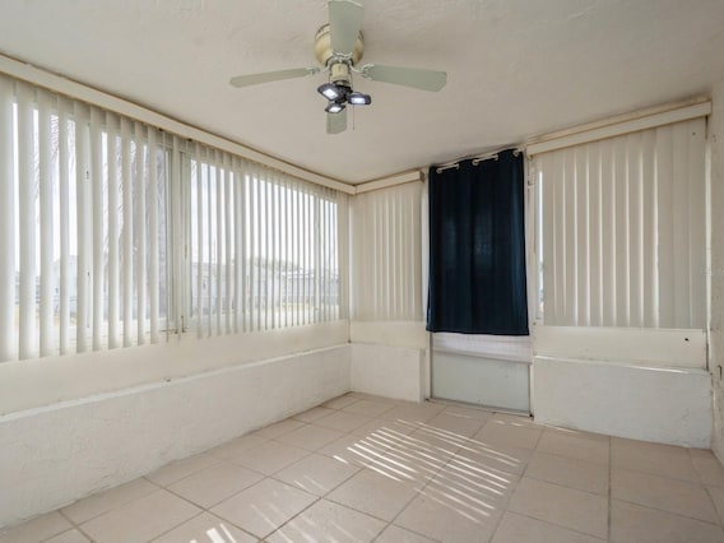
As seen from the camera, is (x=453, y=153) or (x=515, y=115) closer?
(x=515, y=115)

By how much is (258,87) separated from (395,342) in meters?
3.09

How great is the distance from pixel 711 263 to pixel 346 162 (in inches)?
122

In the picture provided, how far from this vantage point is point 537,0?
1.71m

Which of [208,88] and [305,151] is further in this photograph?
[305,151]

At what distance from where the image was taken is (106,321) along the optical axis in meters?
2.36

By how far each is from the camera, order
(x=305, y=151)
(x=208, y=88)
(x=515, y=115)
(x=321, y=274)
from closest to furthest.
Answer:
1. (x=208, y=88)
2. (x=515, y=115)
3. (x=305, y=151)
4. (x=321, y=274)

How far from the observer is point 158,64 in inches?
80.2

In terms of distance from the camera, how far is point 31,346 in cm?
202

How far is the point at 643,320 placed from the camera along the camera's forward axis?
2.99m

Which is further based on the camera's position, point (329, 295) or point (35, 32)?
point (329, 295)

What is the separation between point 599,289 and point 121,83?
13.0 ft

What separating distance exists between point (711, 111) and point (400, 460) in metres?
3.38

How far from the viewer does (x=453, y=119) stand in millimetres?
2872

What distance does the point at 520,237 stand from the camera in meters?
3.45

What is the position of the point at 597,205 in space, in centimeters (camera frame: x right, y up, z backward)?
(201, 57, -316)

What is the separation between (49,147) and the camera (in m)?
2.11

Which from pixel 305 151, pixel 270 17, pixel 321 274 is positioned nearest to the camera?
pixel 270 17

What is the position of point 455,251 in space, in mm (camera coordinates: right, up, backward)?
(983, 211, -3830)

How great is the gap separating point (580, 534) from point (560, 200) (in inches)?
101

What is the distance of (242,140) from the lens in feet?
10.2

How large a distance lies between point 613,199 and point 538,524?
100 inches

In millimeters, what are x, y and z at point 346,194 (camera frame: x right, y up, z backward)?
(-224, 1012, -4639)
